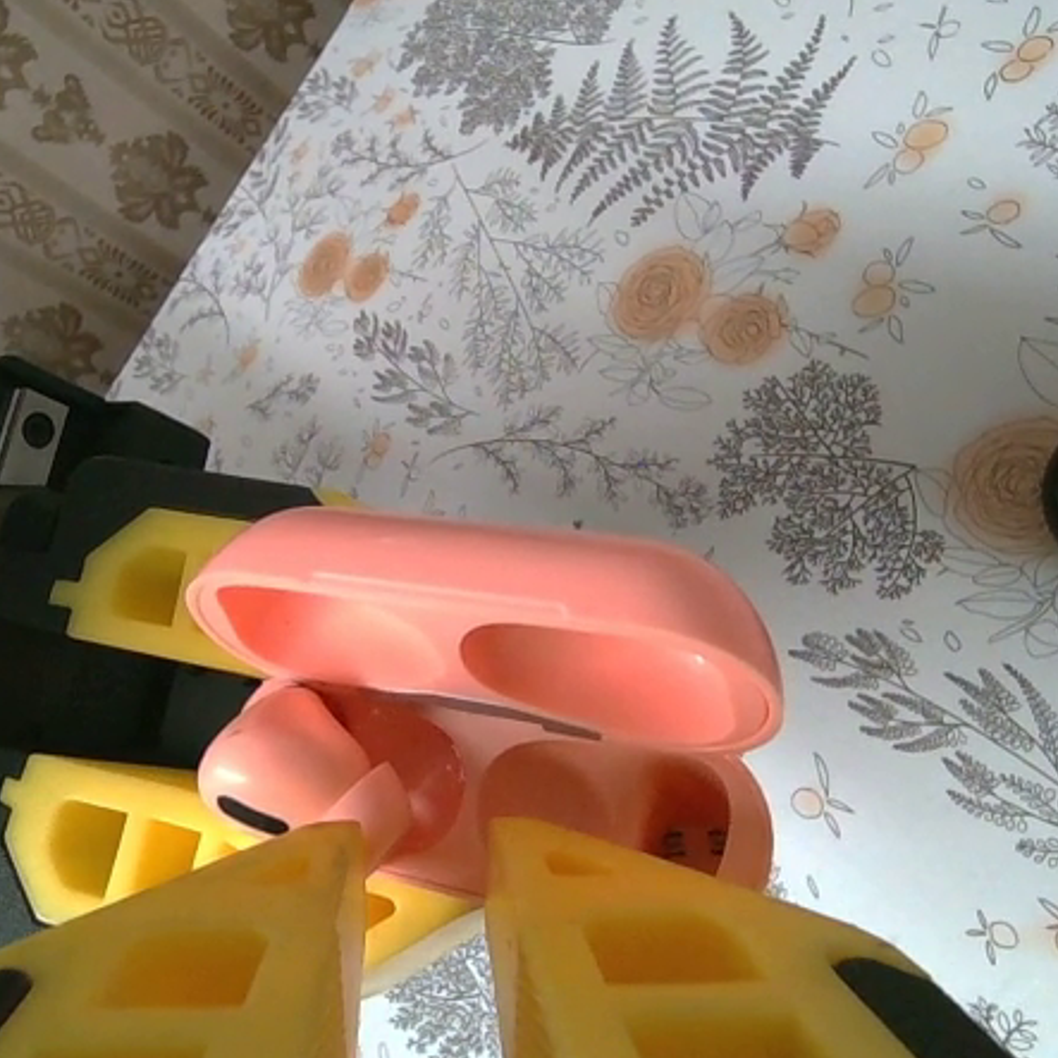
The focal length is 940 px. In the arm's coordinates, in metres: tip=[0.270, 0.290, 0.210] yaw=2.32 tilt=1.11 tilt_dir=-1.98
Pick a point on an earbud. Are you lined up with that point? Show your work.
Earbud: pixel (304, 770)
Where the gripper would land if lowered straight down: (929, 958)
Gap right in the image ≈ -0.010 m
Gap up in the image ≈ 0.009 m
Image right, in the arm's axes = (cos(yaw), sin(yaw)) = (cos(2.32), sin(2.32)) = (-0.681, 0.732)
Image up, in the arm's axes = (-sin(yaw), cos(yaw)) = (-0.732, -0.681)
Move = gap right × image right + gap up × image up = -0.010 × (-0.681, 0.732) + 0.009 × (-0.732, -0.681) = (0.000, -0.013) m
Goal = tip + move = (0.270, 0.290) + (0.000, -0.013) = (0.270, 0.277) m
Distance to move = √(0.000² + (-0.013)²) = 0.013 m
Lined up (within 0.02 m)? 0.013 < 0.02, so yes
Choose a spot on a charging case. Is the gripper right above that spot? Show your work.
Charging case: pixel (529, 662)
Where the gripper would land if lowered straight down: (929, 958)
Gap right in the image ≈ 0.014 m (as if seen from straight overhead; perspective puts the point's pixel left of the landing spot)
Gap up in the image ≈ 0.017 m
Image right, in the arm's axes = (cos(yaw), sin(yaw)) = (cos(2.32), sin(2.32)) = (-0.681, 0.732)
Image up, in the arm's axes = (-sin(yaw), cos(yaw)) = (-0.732, -0.681)
Move = gap right × image right + gap up × image up = 0.014 × (-0.681, 0.732) + 0.017 × (-0.732, -0.681) = (-0.022, -0.001) m
Goal = tip + move = (0.270, 0.290) + (-0.022, -0.001) = (0.248, 0.289) m
Distance to move = √((-0.022)² + (-0.001)²) = 0.022 m
Lined up (within 0.02 m)? 0.022 ≥ 0.02, so no
